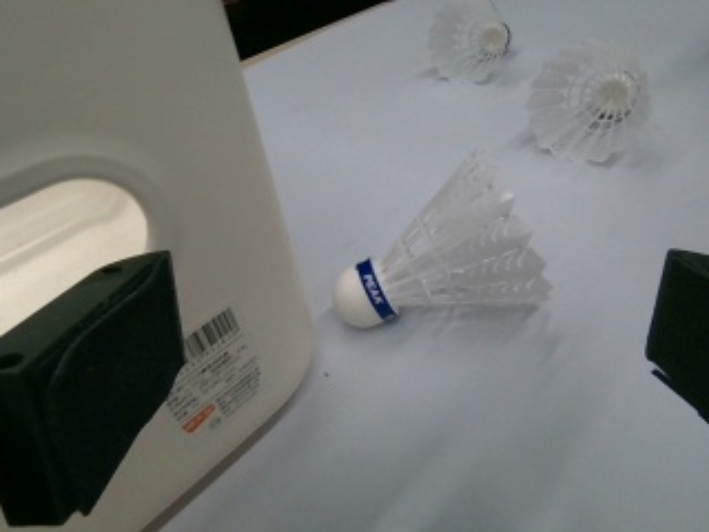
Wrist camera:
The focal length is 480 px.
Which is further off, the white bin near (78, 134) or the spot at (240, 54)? the spot at (240, 54)
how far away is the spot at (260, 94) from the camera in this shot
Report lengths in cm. 42.9 centimetres
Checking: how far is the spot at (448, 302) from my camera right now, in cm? 18.4 centimetres
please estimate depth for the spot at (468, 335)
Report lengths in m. 0.186 metres
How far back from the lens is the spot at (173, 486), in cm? 14.3 centimetres
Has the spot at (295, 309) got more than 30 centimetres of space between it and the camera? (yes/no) no
